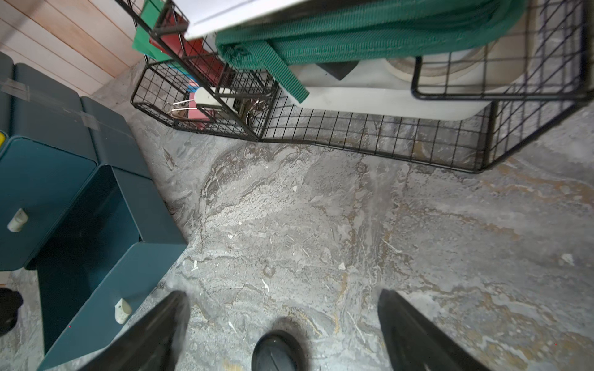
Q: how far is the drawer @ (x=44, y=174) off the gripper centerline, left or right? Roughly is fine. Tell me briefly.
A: Should be 0.28 meters left.
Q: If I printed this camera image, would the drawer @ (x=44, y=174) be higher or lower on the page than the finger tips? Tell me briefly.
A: In the camera image, the drawer @ (x=44, y=174) appears higher than the finger tips.
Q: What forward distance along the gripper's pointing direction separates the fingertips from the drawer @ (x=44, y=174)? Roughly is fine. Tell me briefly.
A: Roughly 0.15 meters.
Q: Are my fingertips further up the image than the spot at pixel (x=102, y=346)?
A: Yes.
